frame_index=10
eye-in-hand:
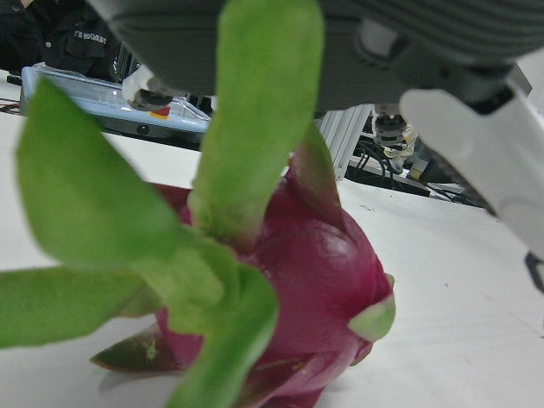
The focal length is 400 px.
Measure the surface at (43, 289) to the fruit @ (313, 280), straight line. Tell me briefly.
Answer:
About 8.5 cm.
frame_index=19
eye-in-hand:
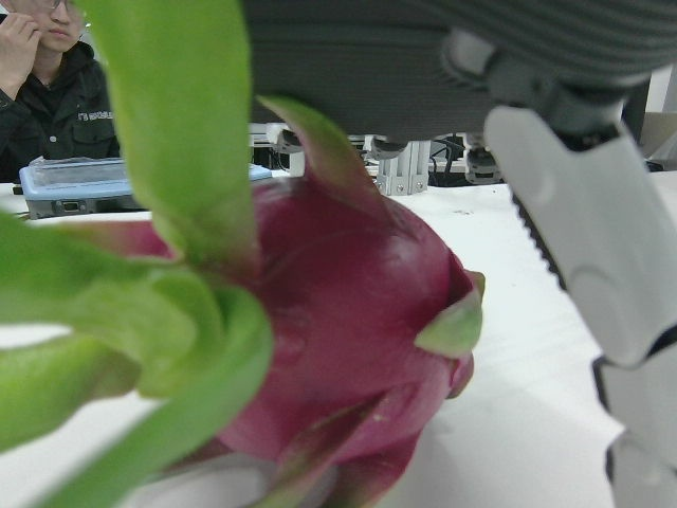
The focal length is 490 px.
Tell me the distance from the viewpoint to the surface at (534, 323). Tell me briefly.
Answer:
Depth: 30.8 cm.
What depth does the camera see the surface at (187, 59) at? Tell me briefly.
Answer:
Around 7.5 cm.
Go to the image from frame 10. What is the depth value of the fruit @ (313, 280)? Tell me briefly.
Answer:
I'd say 14.4 cm.
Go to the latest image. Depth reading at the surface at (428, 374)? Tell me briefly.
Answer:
14.4 cm from the camera.
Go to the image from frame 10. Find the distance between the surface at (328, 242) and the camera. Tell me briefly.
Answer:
I'd estimate 14.8 cm.
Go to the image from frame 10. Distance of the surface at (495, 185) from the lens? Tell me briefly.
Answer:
Maybe 7.3 cm.
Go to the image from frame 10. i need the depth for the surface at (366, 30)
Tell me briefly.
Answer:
Its depth is about 7.4 cm.
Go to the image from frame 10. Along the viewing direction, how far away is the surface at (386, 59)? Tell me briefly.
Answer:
The depth is 7.8 cm.
